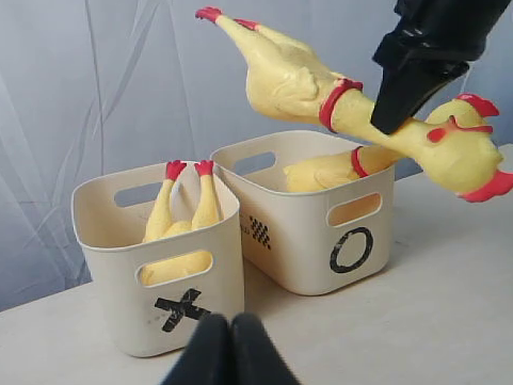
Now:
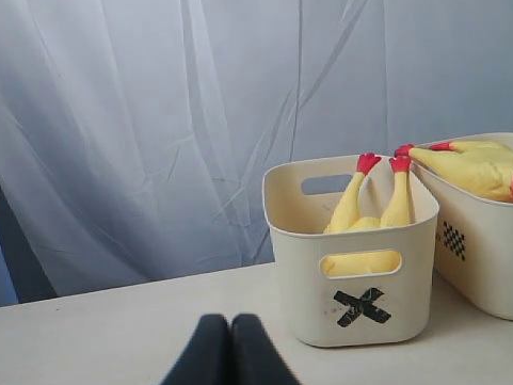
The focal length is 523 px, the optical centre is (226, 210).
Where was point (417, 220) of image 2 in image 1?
[223, 218]
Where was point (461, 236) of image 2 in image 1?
[264, 227]
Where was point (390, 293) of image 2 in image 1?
[207, 291]
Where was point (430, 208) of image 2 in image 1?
[232, 206]
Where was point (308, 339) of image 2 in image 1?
[137, 352]
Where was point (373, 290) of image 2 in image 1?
[191, 291]
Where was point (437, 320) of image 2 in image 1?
[253, 308]
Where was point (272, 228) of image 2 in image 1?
[85, 247]
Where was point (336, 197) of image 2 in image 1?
[150, 206]
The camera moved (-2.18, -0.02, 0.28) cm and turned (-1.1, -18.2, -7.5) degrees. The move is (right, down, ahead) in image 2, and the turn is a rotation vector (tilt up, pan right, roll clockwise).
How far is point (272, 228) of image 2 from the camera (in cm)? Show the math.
Same point in image 1: (85, 247)
Lens distortion: small
Without the rotation = (85, 247) rotated by (1.1, 18.2, 7.5) degrees = (251, 228)
Shift in x = 251 − 272 = -21 px
Pixels from centre = 251 − 226 = 25 px
Depth = (focal length × move right − pixels from centre × move ahead) ÷ shift = (523 × (-2.18) − 25 × 0.28) ÷ (-21) = (-1140.14 − 7) ÷ (-21) = -1147.14 ÷ (-21) = 54.6 cm
